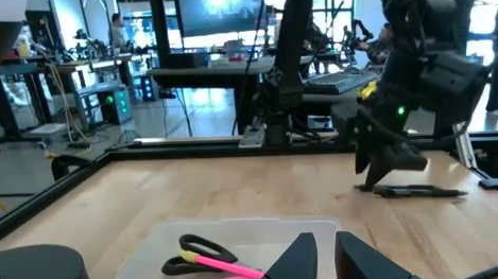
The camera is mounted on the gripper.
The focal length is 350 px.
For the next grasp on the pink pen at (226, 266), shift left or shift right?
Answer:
left
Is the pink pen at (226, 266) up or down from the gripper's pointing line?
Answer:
down
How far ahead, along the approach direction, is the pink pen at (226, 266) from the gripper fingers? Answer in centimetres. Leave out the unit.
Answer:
20.7
